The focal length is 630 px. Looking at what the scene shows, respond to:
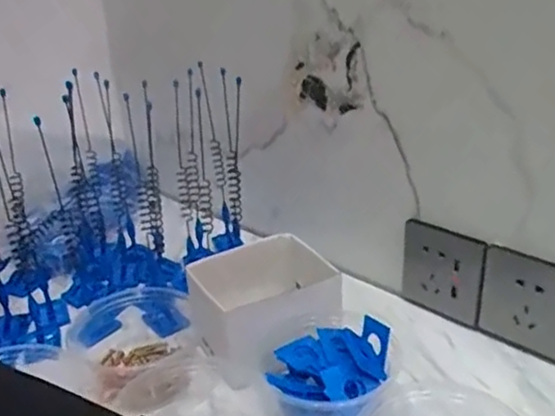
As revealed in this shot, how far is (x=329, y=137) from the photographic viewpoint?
2.154 ft

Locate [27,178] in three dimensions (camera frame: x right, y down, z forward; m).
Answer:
(-0.298, -0.035, 0.742)

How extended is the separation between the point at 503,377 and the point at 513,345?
0.131ft

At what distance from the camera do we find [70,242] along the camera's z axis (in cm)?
71.7

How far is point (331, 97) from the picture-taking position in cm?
62.9

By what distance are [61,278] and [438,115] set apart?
45.7 centimetres

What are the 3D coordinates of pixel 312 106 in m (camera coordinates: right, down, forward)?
(0.036, -0.106, 0.652)

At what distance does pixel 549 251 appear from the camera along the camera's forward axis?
0.527 meters

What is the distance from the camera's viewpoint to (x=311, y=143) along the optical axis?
679 millimetres

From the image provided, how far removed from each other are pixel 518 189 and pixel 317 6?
249 millimetres

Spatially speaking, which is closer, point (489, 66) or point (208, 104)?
point (489, 66)

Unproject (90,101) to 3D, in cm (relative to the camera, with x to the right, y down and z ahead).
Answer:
(-19.7, -11.2, 65.7)

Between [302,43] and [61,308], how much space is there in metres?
0.375

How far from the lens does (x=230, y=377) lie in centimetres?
53.5

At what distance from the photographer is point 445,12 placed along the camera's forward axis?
0.520 meters

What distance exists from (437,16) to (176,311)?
0.367m

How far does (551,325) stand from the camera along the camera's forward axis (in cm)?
54.2

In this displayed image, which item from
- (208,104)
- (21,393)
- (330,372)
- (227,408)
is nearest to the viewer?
(21,393)

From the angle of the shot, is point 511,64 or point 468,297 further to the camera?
point 468,297

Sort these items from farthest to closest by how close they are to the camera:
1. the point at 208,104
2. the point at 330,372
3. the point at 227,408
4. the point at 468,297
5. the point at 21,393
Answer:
the point at 208,104 > the point at 468,297 > the point at 227,408 > the point at 330,372 > the point at 21,393

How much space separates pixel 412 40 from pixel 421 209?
0.158 meters

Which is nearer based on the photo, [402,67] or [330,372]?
[330,372]

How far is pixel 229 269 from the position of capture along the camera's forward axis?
601 millimetres
